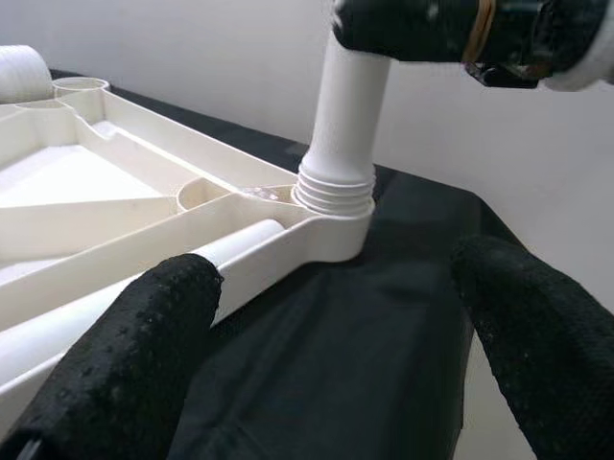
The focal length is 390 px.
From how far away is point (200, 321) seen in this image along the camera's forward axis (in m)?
0.088

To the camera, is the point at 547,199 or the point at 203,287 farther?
the point at 547,199

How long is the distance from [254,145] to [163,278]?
0.475 metres

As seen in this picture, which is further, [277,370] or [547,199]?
[547,199]

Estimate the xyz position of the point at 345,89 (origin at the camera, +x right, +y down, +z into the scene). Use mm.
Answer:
(25, -96, 264)

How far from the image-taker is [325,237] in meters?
0.285

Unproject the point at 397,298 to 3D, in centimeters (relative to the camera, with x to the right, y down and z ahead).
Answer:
(6.3, 4.8, 27.8)

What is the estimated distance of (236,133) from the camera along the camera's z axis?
564 mm

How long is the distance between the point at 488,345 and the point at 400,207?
1.121ft

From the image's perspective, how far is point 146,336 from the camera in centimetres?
6.4

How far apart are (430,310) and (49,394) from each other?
25.0 cm

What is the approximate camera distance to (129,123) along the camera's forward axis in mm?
433

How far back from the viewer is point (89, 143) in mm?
410

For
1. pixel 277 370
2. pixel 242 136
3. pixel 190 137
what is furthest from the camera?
pixel 242 136

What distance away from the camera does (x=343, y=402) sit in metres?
0.203

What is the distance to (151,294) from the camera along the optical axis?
0.070m

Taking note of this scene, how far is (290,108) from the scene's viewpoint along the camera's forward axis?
1.798ft

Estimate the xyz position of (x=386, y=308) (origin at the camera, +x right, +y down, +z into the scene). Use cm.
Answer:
(5.3, 5.3, 26.9)

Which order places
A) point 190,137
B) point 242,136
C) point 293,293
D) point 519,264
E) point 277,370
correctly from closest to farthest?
point 519,264 < point 277,370 < point 293,293 < point 190,137 < point 242,136

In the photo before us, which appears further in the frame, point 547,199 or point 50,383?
point 547,199

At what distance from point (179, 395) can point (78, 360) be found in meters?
0.026

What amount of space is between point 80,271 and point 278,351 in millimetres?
115

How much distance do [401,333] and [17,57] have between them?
1.419 feet
